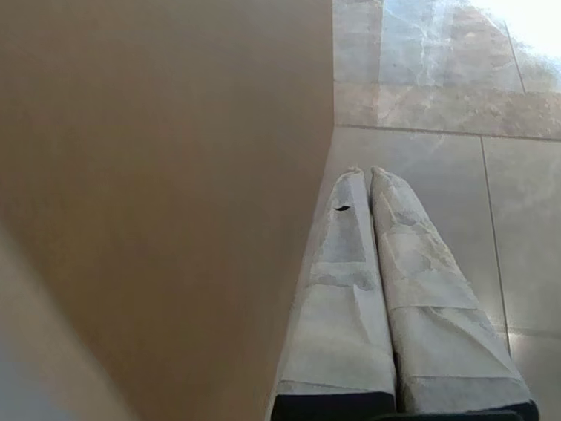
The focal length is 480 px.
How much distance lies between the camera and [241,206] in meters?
0.548

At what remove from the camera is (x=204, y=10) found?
409mm

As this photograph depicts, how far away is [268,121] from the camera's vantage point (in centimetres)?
64.1

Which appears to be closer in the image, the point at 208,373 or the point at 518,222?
the point at 208,373

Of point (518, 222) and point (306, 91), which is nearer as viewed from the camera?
point (306, 91)

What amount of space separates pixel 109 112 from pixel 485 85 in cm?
141.9

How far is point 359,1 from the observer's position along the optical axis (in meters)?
1.997

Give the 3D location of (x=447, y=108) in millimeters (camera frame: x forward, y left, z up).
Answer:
(1371, -485, 296)

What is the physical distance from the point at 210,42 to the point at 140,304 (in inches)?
8.95

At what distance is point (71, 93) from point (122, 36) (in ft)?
0.198

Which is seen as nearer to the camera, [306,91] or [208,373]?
[208,373]

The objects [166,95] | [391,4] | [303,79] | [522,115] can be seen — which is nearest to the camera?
[166,95]

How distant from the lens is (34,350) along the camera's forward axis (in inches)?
11.29

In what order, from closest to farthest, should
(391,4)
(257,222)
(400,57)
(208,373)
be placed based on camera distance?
(208,373)
(257,222)
(400,57)
(391,4)

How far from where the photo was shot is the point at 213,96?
442mm

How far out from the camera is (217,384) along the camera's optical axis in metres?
0.518

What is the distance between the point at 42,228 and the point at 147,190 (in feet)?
0.337

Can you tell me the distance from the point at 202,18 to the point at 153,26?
0.089 meters

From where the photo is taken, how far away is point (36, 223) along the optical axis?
23.7cm

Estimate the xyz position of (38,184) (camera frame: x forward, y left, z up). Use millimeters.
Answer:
(236, 112, 12)

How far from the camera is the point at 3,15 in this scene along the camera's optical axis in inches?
8.17

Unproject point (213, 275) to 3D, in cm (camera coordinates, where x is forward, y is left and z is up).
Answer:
(47.8, 6.4, -6.3)

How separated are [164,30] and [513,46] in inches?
64.43
